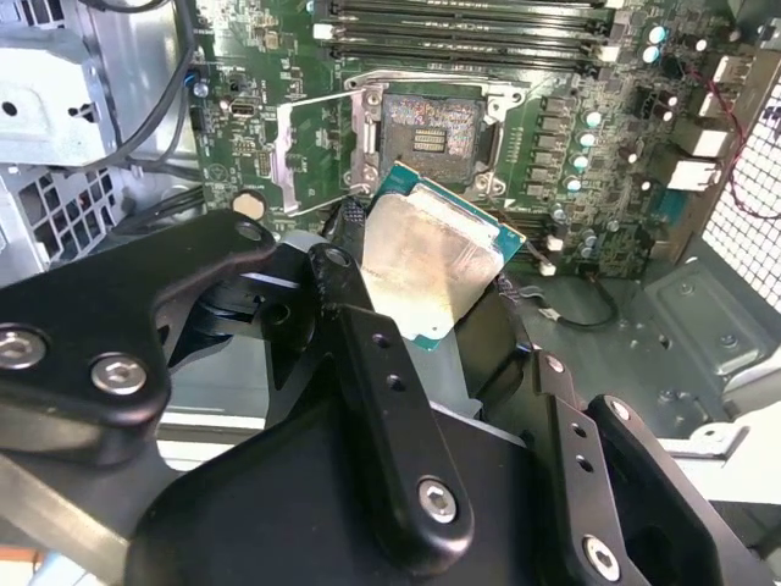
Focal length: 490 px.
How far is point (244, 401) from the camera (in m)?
0.23
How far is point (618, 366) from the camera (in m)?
0.28
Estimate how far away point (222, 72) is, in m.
0.27
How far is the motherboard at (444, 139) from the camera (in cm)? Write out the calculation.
Physical size ~ 30.4 cm
Endpoints: (198, 139), (731, 139)
Size in pixels = 731 - 198 = 533 px
Distance = focal length * physical size / size in pixels = 490 * 30.4 / 533 = 27.9 cm
